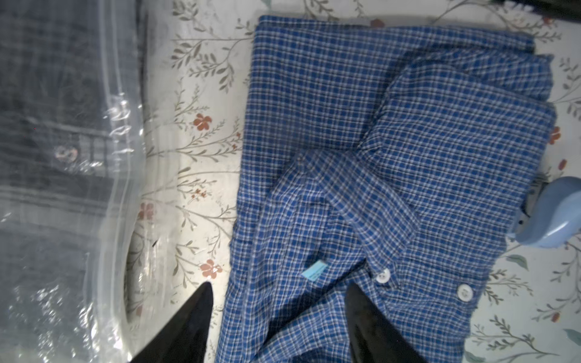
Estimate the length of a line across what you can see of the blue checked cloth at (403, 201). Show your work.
True size: about 21.6 cm
Edge pixels: (240, 182), (512, 215)
Size in the image = sqrt((512 - 240)^2 + (215 - 182)^2) = 274 px
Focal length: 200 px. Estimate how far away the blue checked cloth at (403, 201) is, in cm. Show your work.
Depth = focal length * true size / size in the image = 200 * 21.6 / 274 = 15.8 cm
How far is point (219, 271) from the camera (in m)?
0.19
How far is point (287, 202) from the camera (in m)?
0.15
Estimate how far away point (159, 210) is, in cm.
18.0
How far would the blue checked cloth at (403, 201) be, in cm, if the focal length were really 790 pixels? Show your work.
Depth = focal length * true size / size in the image = 790 * 21.6 / 274 = 62.3 cm
